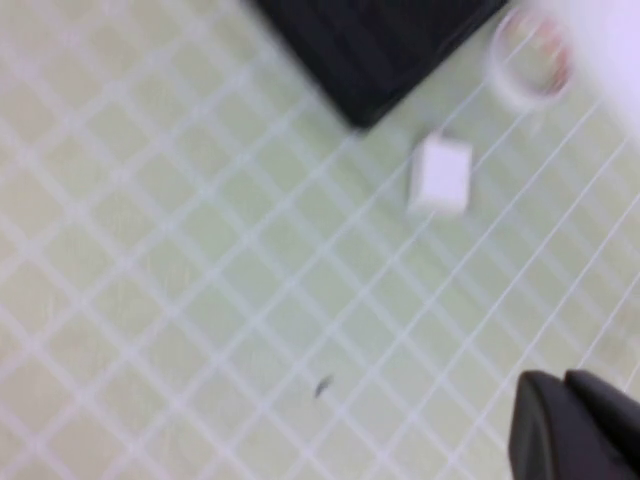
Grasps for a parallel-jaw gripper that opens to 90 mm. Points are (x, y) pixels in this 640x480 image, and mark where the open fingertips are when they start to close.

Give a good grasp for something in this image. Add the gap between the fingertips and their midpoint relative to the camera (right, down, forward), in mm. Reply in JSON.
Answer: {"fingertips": [[394, 167], [474, 179]], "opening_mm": 79, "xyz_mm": [103, -70, 532]}

